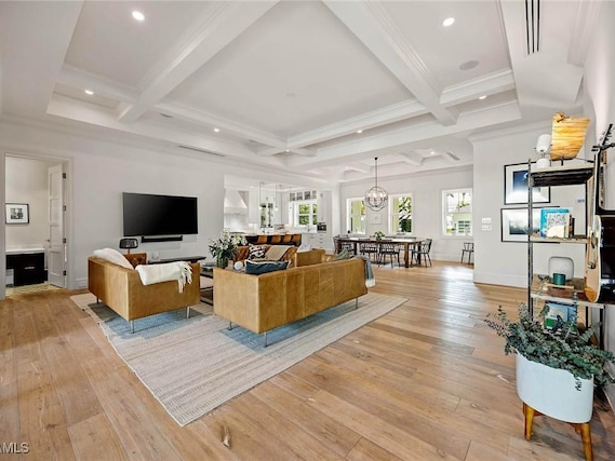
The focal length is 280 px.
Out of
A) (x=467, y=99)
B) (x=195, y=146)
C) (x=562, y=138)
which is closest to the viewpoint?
(x=562, y=138)

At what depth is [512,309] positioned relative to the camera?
165 inches

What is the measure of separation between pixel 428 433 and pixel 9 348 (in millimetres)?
3853

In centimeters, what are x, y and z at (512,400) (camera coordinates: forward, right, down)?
(208, 147, 121)

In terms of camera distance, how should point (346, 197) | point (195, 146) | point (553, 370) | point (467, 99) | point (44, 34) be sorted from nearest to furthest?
point (553, 370) → point (44, 34) → point (467, 99) → point (195, 146) → point (346, 197)

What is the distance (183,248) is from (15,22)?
16.4ft

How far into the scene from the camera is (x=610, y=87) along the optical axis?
7.39 feet

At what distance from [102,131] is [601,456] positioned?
7.23 metres

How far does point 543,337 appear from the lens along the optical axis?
5.47ft

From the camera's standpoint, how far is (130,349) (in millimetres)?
2779

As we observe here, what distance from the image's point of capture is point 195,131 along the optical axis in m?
6.17

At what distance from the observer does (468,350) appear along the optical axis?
2.85m

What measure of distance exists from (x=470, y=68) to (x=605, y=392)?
146 inches

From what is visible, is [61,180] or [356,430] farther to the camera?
[61,180]

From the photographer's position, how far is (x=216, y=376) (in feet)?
7.62

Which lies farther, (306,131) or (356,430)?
(306,131)

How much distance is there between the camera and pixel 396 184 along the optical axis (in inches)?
412

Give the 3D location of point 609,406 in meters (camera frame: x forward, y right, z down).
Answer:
(2.01, 2.07, 1.21)

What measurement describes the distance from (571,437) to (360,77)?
4.18m

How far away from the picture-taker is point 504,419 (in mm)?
1870

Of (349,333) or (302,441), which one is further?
(349,333)

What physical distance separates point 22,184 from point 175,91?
15.4 ft

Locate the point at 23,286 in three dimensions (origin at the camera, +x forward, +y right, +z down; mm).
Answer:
(5421, -5574, 1099)
